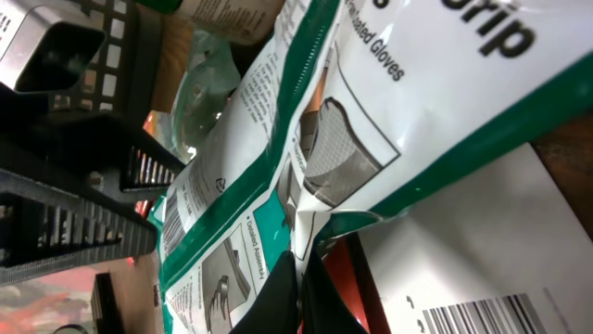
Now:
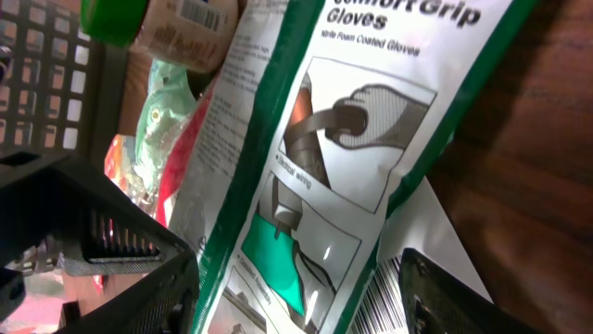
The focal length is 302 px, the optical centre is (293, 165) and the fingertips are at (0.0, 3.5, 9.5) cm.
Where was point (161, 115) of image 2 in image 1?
[203, 91]
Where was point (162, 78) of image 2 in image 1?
[204, 51]
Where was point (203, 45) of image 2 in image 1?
[250, 14]
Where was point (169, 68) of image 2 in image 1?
[211, 39]
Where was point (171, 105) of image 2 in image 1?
[214, 80]
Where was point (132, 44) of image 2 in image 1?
[176, 10]
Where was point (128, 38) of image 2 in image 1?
[172, 4]
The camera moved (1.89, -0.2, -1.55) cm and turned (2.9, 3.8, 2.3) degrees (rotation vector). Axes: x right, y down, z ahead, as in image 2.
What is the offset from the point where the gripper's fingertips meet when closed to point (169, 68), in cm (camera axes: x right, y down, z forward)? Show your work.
Same point in image 1: (211, 39)
Lens distortion: small
Corrected for the turn = (211, 39) rotated by (-2.9, -3.8, -2.3) degrees = (186, 58)
Shift in x = 186 − 169 = 17 px
Pixels from centre = 186 − 293 = -107 px
Depth = (focal length × move right − pixels from centre × move ahead) / shift = (302 × 1.89 − (-107) × (-1.55)) / 17 = (570.78 − 165.85) / 17 = 404.93 / 17 = 23.8 cm
Right of the camera ≈ -9.9 cm
Down from the camera ≈ -7.8 cm
From the fingertips = (right, down, depth) − fingertips = (-9.9, -7.8, 23.8) − (0.0, 3.5, 9.5) = (-9.9, -11.3, 14.3) cm
Is that point where the fingertips would close? no
